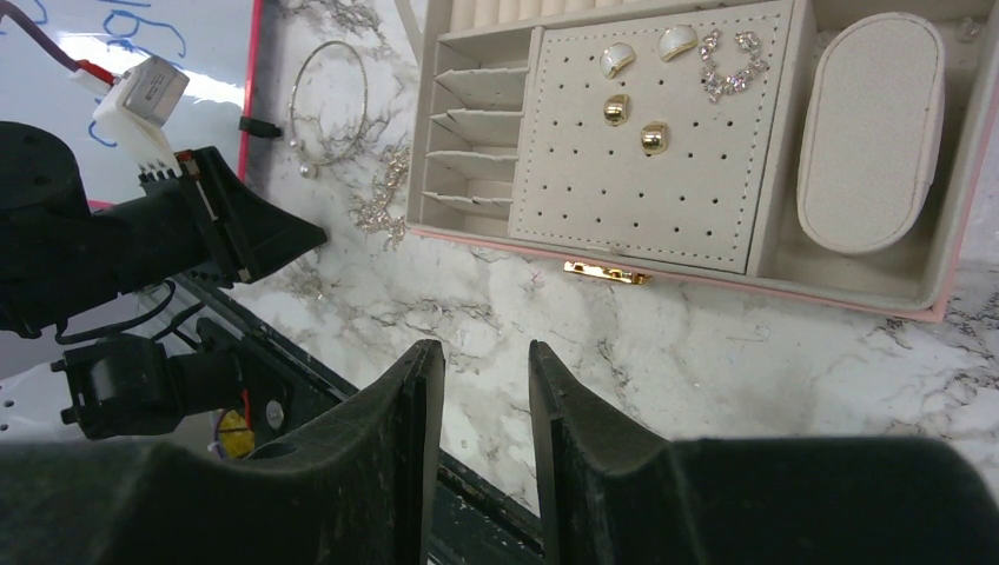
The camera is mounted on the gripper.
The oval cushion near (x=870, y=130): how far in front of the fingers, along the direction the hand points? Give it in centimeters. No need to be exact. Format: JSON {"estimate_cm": 5}
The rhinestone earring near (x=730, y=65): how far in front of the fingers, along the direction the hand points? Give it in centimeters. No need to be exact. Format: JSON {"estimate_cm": 10}
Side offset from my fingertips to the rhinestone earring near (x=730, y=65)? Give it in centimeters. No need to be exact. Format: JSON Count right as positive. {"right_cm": 9}
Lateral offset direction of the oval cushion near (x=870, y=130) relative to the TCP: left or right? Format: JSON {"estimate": "right"}
